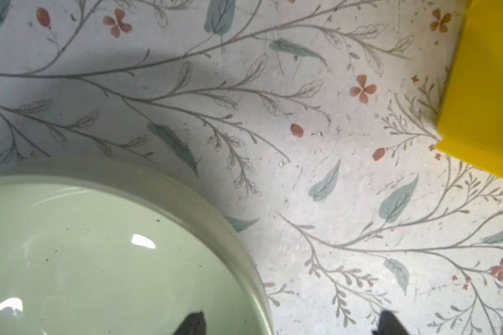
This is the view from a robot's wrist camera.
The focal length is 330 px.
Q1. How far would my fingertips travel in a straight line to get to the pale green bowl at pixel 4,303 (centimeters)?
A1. 15.6 cm

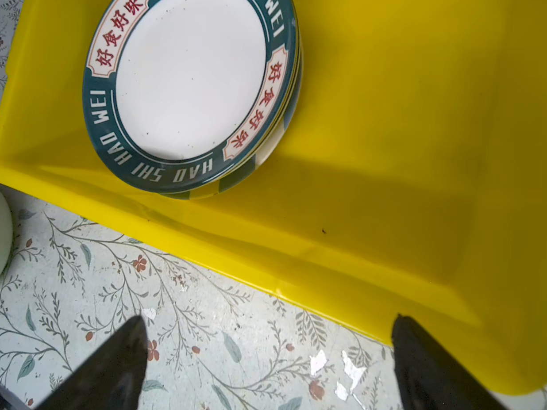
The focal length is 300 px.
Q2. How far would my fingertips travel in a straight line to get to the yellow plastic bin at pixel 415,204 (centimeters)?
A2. 15.6 cm

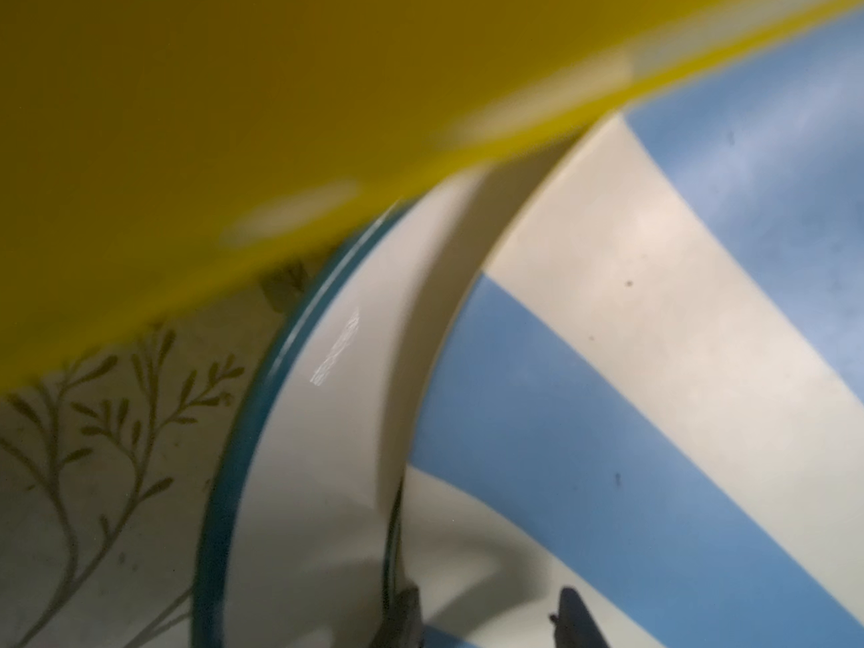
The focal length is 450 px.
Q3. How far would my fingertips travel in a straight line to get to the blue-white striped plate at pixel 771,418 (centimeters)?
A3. 6.9 cm

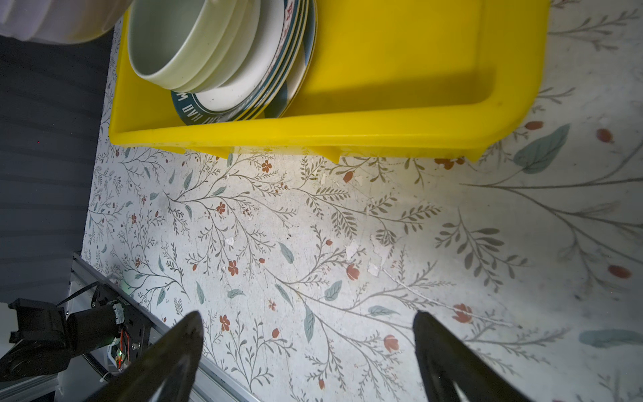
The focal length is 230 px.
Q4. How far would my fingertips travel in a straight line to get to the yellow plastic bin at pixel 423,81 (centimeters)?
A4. 18.1 cm

